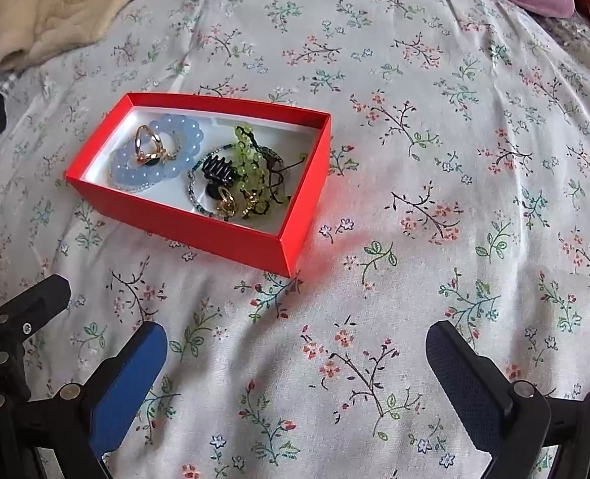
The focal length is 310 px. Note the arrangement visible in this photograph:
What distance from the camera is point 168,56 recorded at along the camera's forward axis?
326mm

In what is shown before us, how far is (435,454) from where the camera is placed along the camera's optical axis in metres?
0.136

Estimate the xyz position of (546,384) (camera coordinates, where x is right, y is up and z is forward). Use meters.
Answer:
(0.163, -0.095, 0.136)

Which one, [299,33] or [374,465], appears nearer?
[374,465]

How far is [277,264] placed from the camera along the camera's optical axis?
0.602 feet

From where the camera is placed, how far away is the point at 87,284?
20.9 cm

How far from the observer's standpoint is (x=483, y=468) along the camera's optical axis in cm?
12.4

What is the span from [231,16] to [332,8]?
125 millimetres

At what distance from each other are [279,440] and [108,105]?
14.60 inches

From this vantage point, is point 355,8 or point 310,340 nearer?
point 310,340

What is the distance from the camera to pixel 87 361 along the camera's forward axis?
0.183 m

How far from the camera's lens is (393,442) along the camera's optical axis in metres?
0.145

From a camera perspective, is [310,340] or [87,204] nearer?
[310,340]

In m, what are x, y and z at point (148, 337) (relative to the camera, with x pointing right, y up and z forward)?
(-0.047, -0.032, 0.089)

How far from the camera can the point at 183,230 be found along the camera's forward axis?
0.623 ft

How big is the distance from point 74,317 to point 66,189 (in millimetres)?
132

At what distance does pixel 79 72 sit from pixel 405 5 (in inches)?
19.56

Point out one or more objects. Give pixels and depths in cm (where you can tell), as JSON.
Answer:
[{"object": "black hair clip", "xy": [217, 171], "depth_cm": 18.3}, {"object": "floral bedspread", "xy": [460, 197], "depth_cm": 20.9}, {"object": "red box", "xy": [187, 226], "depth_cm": 17.8}, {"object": "pale blue bead bracelet", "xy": [123, 164]}]
